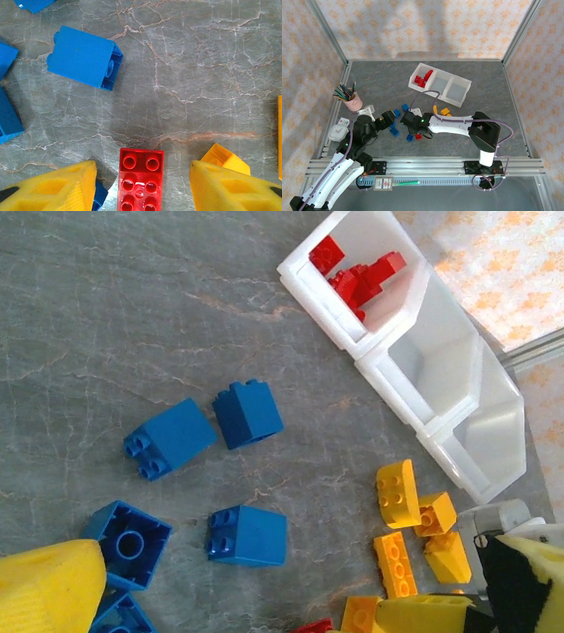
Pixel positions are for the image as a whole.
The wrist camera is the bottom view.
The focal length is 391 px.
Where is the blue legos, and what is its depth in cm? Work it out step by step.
Location: (247, 532)
Endpoints: (207, 535), (287, 535)
Apparent span = 287 − 207 = 80 px
True span ≈ 5.1 cm
Depth = focal length × true span ÷ apparent span = 391 × 5.1 ÷ 80 = 24.9 cm
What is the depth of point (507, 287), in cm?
73.9
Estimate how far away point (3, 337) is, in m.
0.216
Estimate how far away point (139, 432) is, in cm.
22.3
